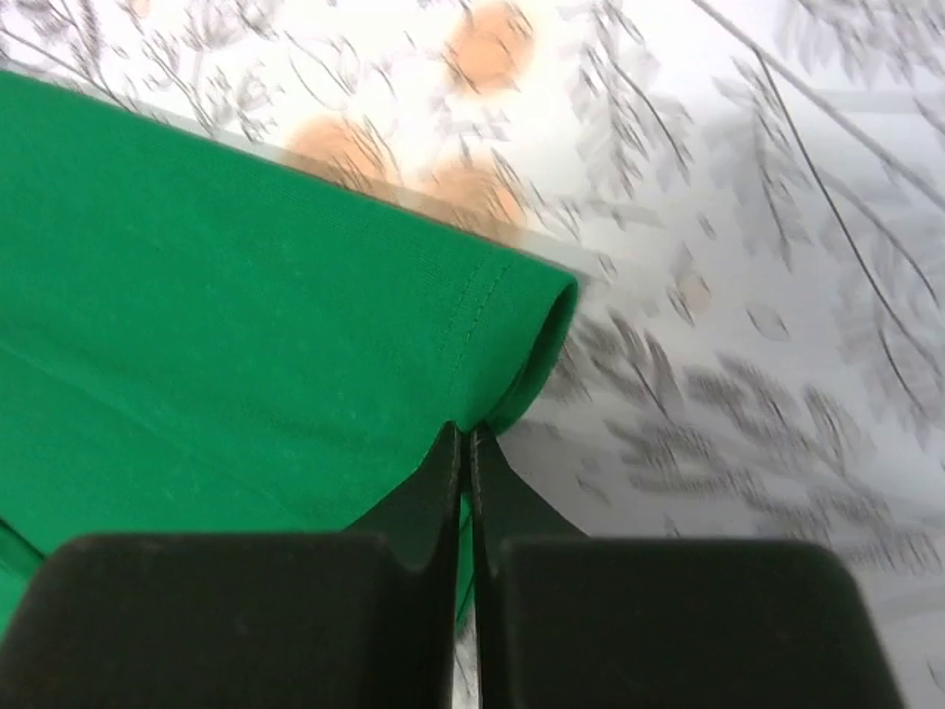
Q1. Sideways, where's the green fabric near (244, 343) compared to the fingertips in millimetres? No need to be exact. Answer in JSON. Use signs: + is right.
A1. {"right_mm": -66}

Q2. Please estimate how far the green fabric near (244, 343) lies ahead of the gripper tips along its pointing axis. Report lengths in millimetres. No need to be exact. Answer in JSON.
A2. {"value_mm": 32}

